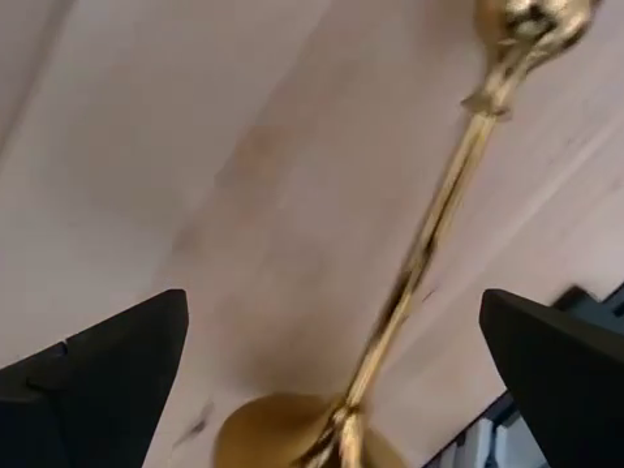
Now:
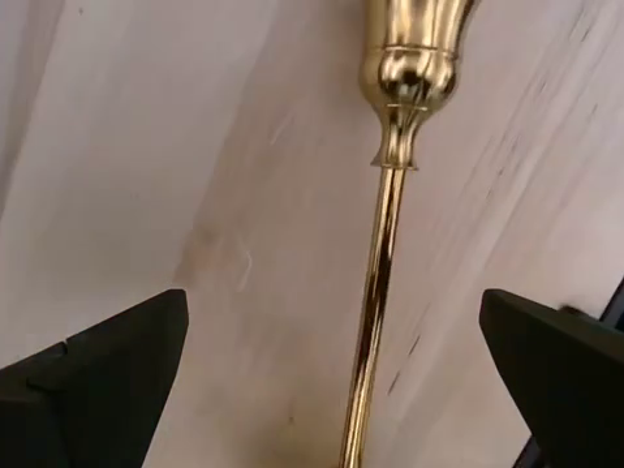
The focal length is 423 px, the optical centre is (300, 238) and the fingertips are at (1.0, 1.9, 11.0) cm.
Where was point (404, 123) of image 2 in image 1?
[516, 63]
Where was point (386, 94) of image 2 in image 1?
[503, 28]
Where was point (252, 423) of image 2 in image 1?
[256, 344]
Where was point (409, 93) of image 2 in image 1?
[533, 30]
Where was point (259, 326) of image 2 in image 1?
[289, 250]
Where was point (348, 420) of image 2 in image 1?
[357, 369]
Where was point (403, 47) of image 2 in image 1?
out of view
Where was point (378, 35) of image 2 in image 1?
out of view
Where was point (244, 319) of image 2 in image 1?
[275, 240]
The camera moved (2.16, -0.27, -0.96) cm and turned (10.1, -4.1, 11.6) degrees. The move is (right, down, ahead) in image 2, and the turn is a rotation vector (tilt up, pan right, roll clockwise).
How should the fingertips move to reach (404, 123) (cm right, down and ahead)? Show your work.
Match in image 1: (516, 63)
Lens distortion: small
Without the rotation = (516, 63) rotated by (-10.1, 4.1, -11.6) degrees = (508, 99)
Disparity in x = 508 - 404 = 104 px
Pixels from centre = 508 - 300 = 208 px
Depth = (focal length * move right - pixels from centre * move ahead) / disparity = (423 * 2.16 - 208 * (-0.96)) / 104 = (913.68 - (-199.68)) / 104 = 1113.36 / 104 = 10.7 cm
Right of the camera = (x - centre x) * depth / focal length = (404 - 300) * 10.7 / 423 = 2.6 cm
Down from the camera = (y - centre y) * depth / focal length = (123 - 238) * 10.7 / 423 = -2.9 cm
Offset = (right, down, depth) - fingertips = (2.6, -2.9, 10.7) - (1.0, 1.9, 11.0) = (1.6, -4.8, -0.3) cm
Between the fingers? no
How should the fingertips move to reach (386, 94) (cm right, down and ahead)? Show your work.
Match in image 1: (503, 28)
Lens distortion: small
Without the rotation = (503, 28) rotated by (-10.1, 4.1, -11.6) degrees = (486, 72)
Disparity in x = 486 - 386 = 100 px
Pixels from centre = 486 - 300 = 186 px
Depth = (focal length * move right - pixels from centre * move ahead) / disparity = (423 * 2.16 - 186 * (-0.96)) / 100 = (913.68 - (-178.56)) / 100 = 1092.24 / 100 = 10.9 cm
Right of the camera = (x - centre x) * depth / focal length = (386 - 300) * 10.9 / 423 = 2.2 cm
Down from the camera = (y - centre y) * depth / focal length = (94 - 238) * 10.9 / 423 = -3.7 cm
Offset = (right, down, depth) - fingertips = (2.2, -3.7, 10.9) - (1.0, 1.9, 11.0) = (1.2, -5.6, -0.1) cm
Between the fingers? no
